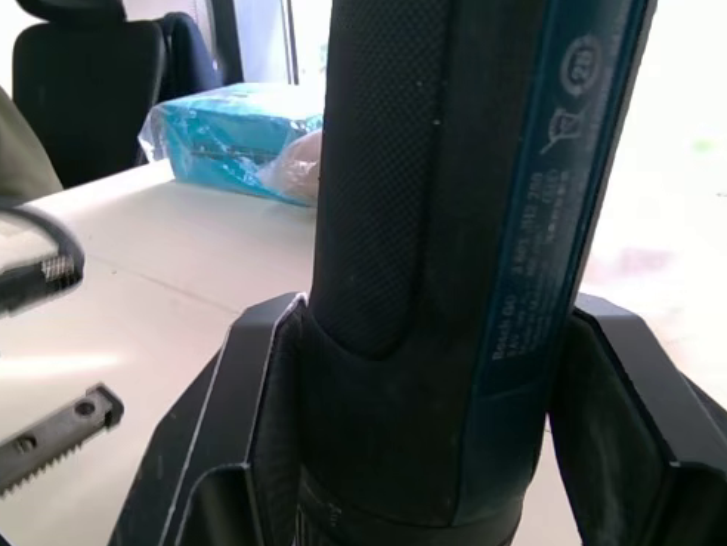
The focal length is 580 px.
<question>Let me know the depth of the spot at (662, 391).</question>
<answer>6.4 cm</answer>
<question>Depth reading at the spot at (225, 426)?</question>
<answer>6.1 cm</answer>
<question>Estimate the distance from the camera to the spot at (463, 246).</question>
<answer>6.1 cm</answer>
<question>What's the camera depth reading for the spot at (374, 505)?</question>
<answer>7.8 cm</answer>
